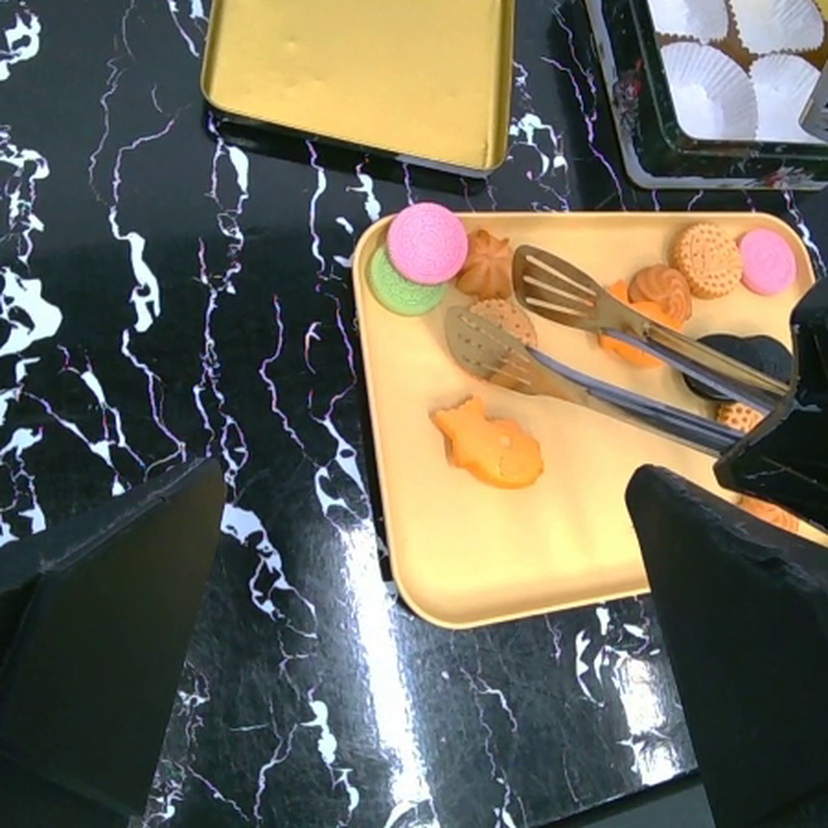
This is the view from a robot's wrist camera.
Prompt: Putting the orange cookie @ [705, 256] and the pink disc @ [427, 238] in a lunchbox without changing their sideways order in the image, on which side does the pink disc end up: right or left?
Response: Left.

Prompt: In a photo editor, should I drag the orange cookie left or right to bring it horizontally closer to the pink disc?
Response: Left.

